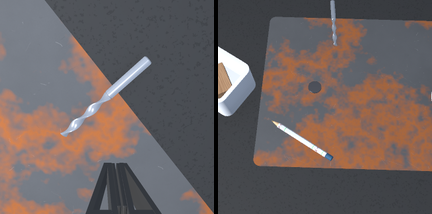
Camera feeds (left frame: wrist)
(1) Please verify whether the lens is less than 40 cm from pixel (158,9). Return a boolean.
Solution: true
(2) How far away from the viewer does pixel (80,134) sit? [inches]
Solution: 8.0 in
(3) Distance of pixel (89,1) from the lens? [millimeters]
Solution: 169 mm
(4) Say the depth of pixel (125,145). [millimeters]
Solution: 209 mm
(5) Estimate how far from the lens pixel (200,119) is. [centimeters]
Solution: 20.4 cm
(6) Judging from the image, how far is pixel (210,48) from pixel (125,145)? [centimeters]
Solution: 11.5 cm
